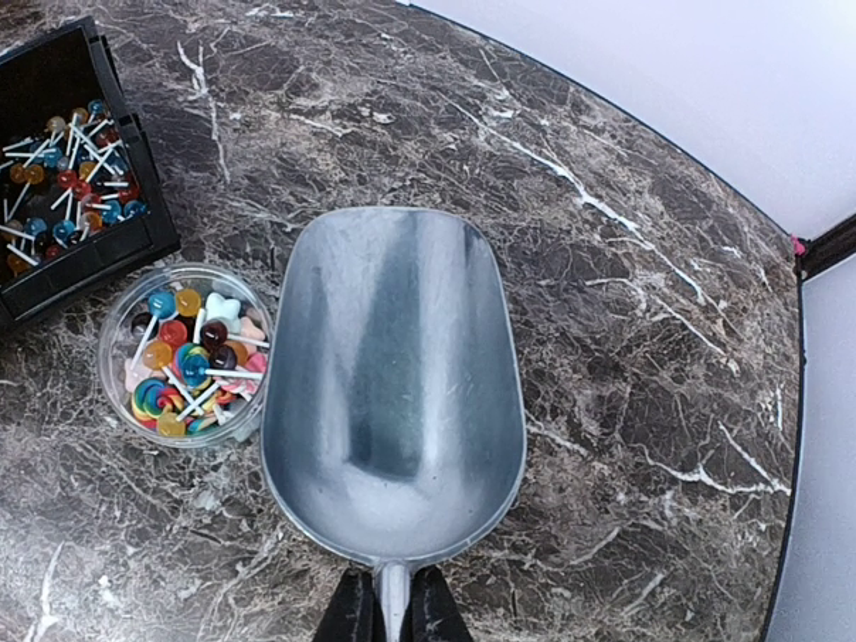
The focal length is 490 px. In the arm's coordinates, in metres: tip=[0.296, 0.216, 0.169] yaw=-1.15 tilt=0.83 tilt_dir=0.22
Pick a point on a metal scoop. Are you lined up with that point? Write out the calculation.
Metal scoop: at (389, 303)
Going straight down, the gripper lands at: (391, 587)
Error right in the picture ≈ 0.004 m
Error up in the picture ≈ 0.074 m
Picture right, in the arm's axes = (cos(yaw), sin(yaw)) = (cos(-1.15), sin(-1.15)) = (0.408, -0.913)
Picture up, in the arm's axes = (-sin(yaw), cos(yaw)) = (0.913, 0.408)
Move = error right · picture right + error up · picture up = 0.004 · (0.408, -0.913) + 0.074 · (0.913, 0.408) = (0.069, 0.027) m
New position = tip + move = (0.296, 0.216) + (0.069, 0.027) = (0.365, 0.243) m
Distance to move = √(0.069² + 0.027²) = 0.074 m
Lined up (within 0.02 m)? 0.074 ≥ 0.02, so no
